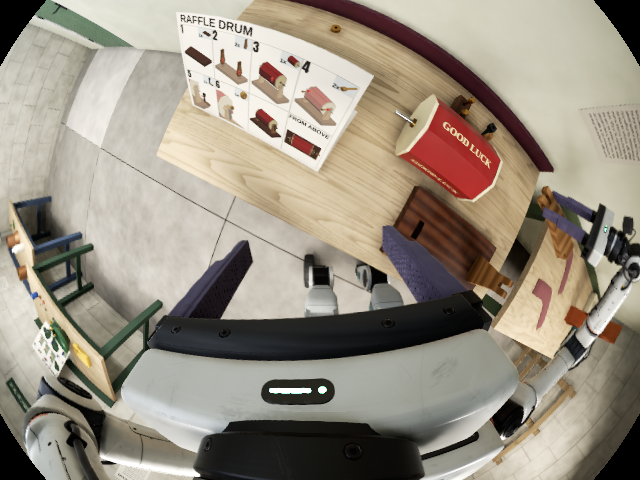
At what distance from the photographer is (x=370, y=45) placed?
1.435 ft

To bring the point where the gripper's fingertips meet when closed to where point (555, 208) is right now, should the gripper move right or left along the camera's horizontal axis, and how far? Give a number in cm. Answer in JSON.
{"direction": "right", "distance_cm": 54.6}

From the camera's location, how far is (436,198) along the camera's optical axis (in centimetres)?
51.2

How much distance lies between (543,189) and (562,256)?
17.1cm

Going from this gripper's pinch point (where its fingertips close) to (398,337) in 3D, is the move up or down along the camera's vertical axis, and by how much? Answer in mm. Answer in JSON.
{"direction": "down", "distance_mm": 26}

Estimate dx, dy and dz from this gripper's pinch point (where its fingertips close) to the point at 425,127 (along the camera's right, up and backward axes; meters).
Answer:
(0.207, 0.220, -0.141)

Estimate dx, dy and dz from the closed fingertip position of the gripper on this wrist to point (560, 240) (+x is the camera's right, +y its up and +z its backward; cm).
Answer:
(56.9, 0.3, -8.2)

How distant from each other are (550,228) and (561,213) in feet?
0.183

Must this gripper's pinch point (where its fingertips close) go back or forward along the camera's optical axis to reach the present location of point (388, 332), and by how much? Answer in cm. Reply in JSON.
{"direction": "back", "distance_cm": 14.4}

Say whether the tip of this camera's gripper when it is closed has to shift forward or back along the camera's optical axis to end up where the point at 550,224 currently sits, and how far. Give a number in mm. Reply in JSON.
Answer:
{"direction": "forward", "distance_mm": 92}

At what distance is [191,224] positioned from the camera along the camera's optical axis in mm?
1360

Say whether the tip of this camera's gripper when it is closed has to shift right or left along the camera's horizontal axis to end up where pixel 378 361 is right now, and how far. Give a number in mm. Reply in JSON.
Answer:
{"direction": "right", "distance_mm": 21}

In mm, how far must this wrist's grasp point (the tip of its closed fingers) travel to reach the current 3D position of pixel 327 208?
354

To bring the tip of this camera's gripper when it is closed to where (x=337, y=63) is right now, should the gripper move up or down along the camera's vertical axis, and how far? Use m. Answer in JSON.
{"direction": "up", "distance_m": 0.260}

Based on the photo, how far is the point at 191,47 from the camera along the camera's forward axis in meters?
0.276

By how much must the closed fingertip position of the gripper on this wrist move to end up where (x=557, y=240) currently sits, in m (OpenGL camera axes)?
(0.554, 0.003, -0.083)

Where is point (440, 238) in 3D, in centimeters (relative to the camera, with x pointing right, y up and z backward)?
(32.9, 0.4, -53.7)

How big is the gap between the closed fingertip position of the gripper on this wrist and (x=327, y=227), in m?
0.357

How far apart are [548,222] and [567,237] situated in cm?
8.8

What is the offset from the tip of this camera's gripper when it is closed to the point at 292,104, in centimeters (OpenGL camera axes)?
(-4.8, 26.0, -14.9)
